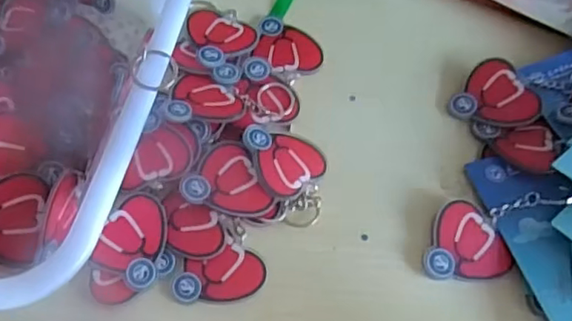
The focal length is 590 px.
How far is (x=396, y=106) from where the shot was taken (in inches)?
16.65

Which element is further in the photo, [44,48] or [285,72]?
[285,72]

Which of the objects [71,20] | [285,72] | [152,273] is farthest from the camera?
[285,72]

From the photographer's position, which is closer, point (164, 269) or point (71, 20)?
point (164, 269)

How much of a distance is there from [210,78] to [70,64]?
0.300ft

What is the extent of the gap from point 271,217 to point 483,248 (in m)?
0.129

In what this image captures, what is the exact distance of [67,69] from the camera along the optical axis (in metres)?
0.357

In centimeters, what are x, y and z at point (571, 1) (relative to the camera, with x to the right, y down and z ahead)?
(23.7, -13.4, 53.1)

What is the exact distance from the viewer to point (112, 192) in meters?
0.282

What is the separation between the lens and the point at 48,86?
34.7cm

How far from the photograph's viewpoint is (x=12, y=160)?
1.042 feet

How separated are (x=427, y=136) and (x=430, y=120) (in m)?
0.013

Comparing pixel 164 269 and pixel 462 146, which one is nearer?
pixel 164 269

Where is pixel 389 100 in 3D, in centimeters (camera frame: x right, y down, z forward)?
(7.1, -4.2, 42.4)

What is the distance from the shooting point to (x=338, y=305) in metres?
0.355

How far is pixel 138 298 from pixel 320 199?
0.418 feet

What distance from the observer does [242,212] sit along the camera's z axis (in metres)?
0.355

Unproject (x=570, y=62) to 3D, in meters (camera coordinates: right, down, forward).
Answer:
(0.195, -0.068, 0.439)

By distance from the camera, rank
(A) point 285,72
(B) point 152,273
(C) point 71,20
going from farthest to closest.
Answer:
1. (A) point 285,72
2. (C) point 71,20
3. (B) point 152,273

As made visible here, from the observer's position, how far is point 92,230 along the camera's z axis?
275mm

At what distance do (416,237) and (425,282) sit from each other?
0.090 ft

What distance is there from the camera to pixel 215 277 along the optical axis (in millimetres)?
347

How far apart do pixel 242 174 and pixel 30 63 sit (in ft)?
0.496
